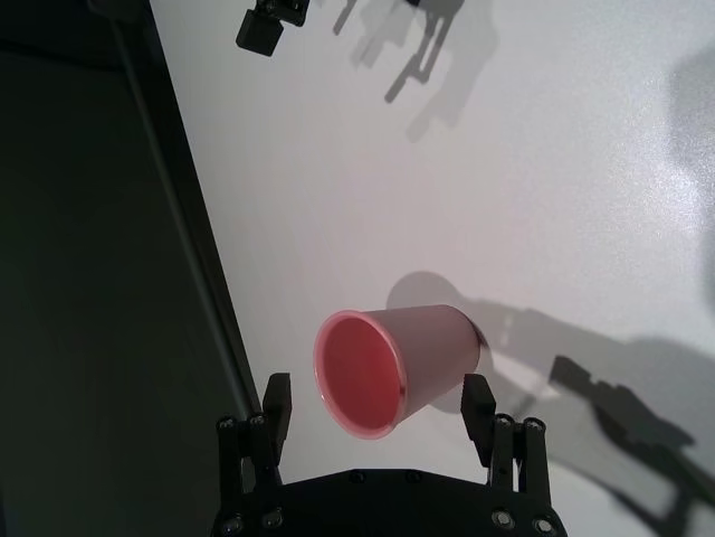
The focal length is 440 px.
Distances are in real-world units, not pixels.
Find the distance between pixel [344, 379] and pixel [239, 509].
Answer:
6.0 inches.
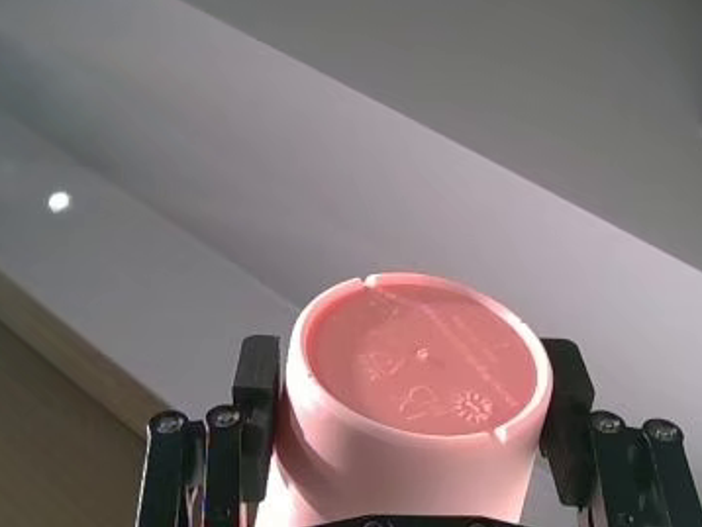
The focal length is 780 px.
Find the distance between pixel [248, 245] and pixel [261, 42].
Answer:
17.0 inches.
